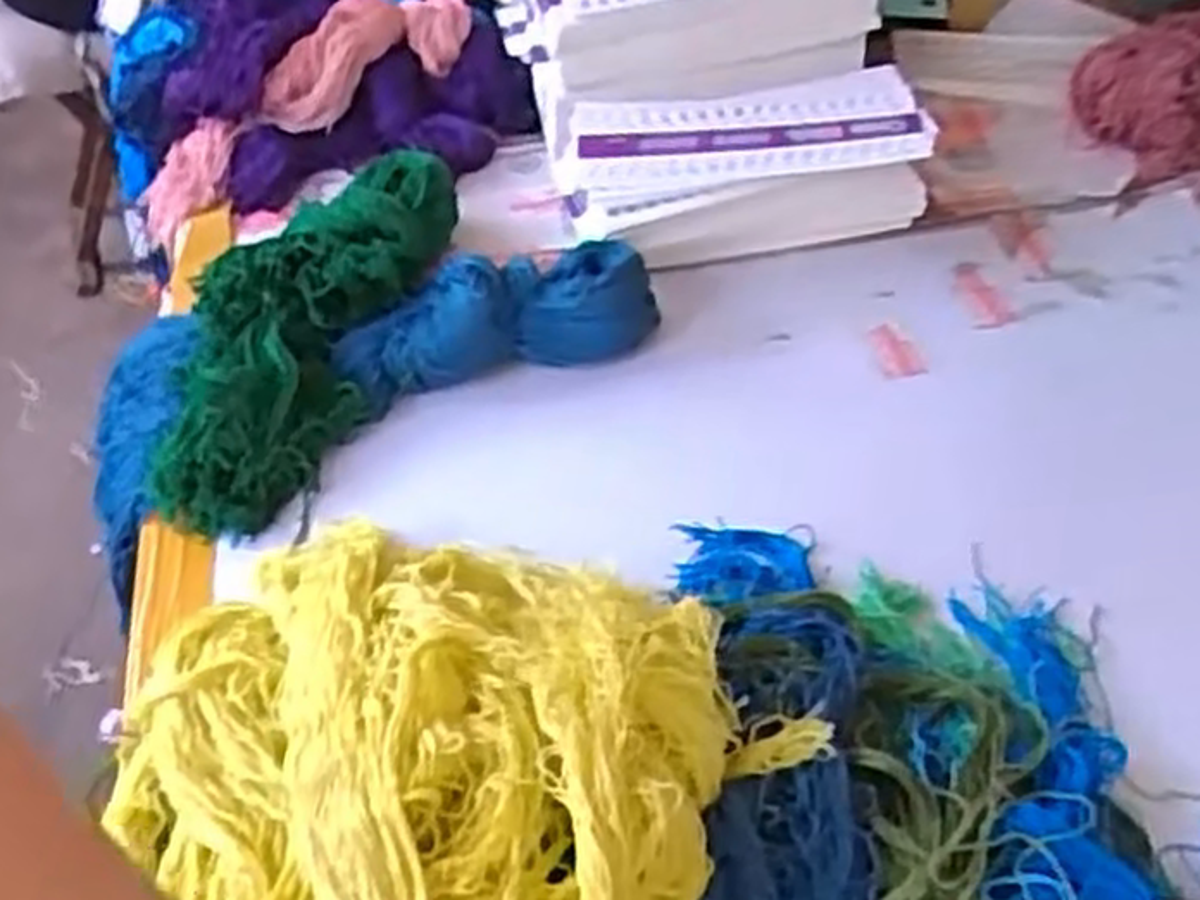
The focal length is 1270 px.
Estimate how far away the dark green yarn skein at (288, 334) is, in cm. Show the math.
Edges: (395, 152), (212, 539)
Real size ≈ 28.6 cm
Size in pixels = √((395 − 212)² + (539 − 152)²) = 428 px
Depth = focal length × real size ÷ size in pixels = 1270 × 28.6 ÷ 428 = 84.9 cm
